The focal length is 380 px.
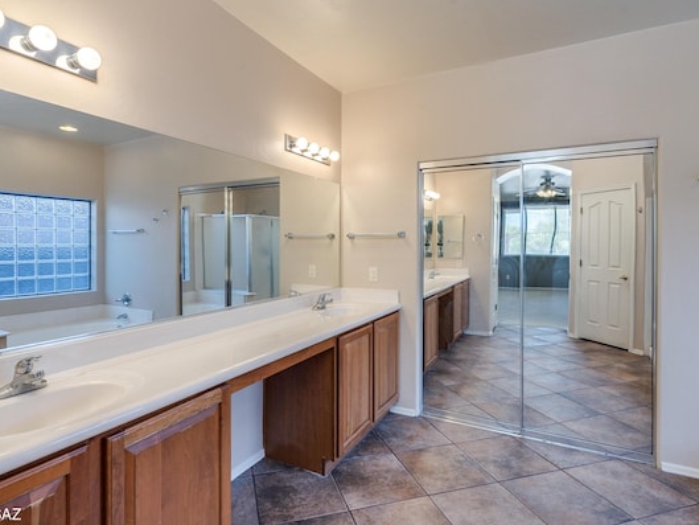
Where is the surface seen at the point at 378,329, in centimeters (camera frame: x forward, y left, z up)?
(268, -19, -46)

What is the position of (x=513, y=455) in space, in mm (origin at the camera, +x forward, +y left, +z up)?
(2547, -1047, -1240)

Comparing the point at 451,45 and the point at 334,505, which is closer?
the point at 334,505

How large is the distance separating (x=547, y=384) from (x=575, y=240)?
3.61 feet

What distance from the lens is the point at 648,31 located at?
236cm

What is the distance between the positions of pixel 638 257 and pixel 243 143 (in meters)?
2.63

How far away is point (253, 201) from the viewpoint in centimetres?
237

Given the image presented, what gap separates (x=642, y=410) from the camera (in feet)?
8.57

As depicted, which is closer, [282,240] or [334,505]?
[334,505]

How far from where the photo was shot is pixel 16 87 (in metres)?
1.24

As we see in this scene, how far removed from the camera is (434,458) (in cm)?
248

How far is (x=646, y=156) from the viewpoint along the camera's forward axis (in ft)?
8.11

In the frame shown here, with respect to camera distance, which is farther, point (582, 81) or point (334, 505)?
point (582, 81)

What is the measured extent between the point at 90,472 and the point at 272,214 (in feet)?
5.86

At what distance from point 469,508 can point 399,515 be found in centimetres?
37

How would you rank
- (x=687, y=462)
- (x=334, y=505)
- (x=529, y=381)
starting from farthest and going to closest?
1. (x=529, y=381)
2. (x=687, y=462)
3. (x=334, y=505)

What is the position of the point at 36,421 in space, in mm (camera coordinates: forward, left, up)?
(1156, 980, -495)

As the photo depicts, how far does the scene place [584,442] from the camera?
2.66m

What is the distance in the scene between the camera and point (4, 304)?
4.15 feet

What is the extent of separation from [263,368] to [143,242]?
0.84 m

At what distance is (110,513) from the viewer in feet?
3.39

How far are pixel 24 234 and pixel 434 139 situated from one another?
8.41 feet

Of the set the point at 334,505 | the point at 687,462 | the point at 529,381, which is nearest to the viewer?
the point at 334,505
